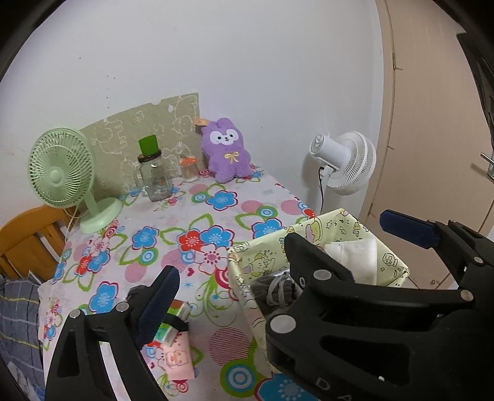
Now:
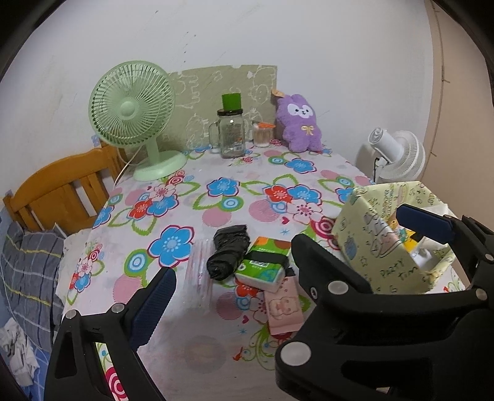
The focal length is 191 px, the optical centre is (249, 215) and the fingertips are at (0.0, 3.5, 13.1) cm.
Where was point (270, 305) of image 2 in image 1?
[166, 356]
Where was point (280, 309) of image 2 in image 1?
[173, 361]
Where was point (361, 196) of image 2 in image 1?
[232, 260]
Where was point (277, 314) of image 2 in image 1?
[172, 364]
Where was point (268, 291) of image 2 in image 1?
[164, 345]
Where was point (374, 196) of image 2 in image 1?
[263, 249]
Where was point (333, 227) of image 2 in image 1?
[229, 279]
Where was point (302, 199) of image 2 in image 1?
[212, 244]
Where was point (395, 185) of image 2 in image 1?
[296, 226]
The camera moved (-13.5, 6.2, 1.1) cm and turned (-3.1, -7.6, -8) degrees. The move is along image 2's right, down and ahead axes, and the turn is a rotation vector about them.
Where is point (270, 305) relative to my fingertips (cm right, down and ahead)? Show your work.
Same point in image 1: (166, 356)
Lens distortion: too large to triangulate
Depth by eye ≈ 20.1 cm
Right of the camera ≈ 2.4 cm
Down from the camera ≈ 10.3 cm
From the fingertips = (right, down, depth) - fingertips = (2.4, 10.3, 20.1) - (0.0, 3.5, 13.1) = (2.4, 6.8, 7.0) cm
Would the fingertips close on that exact spot? no
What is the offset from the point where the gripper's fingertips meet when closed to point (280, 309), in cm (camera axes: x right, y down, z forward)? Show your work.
Same point in image 1: (173, 361)
Lens distortion: too large to triangulate
Depth by eye ≈ 19.5 cm
Right of the camera ≈ 3.5 cm
Down from the camera ≈ 10.7 cm
From the fingertips = (right, down, depth) - fingertips = (3.5, 10.7, 19.5) - (0.0, 3.5, 13.1) = (3.5, 7.2, 6.4) cm
Would the fingertips close on that exact spot? no
